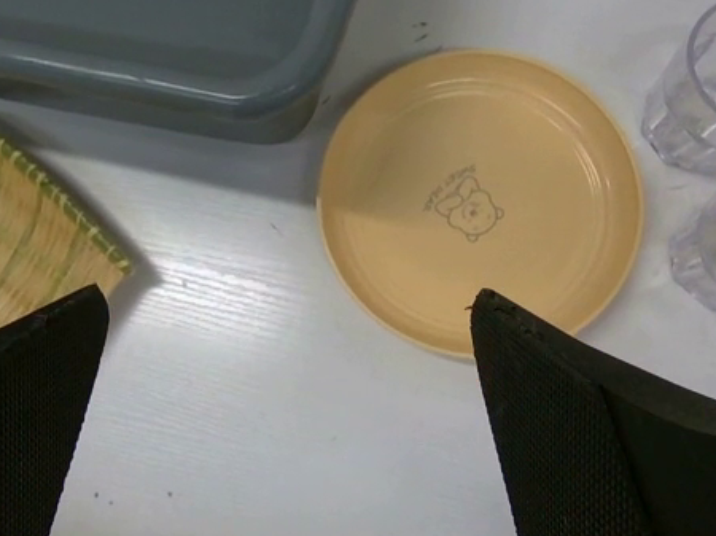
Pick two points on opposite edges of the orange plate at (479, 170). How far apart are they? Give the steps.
True size ~ 19.8 cm
Opposite edges: (323, 234), (633, 164)
Apparent size = sqrt((633 - 323)**2 + (234 - 164)**2) = 318 px
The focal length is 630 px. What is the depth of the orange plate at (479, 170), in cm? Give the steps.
Depth = focal length * true size / apparent size = 630 * 19.8 / 318 = 39.2 cm
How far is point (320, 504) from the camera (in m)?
0.382
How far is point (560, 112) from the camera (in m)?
0.408
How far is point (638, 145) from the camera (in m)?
0.408
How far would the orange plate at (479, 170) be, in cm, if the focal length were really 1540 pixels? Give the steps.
Depth = focal length * true size / apparent size = 1540 * 19.8 / 318 = 95.9 cm
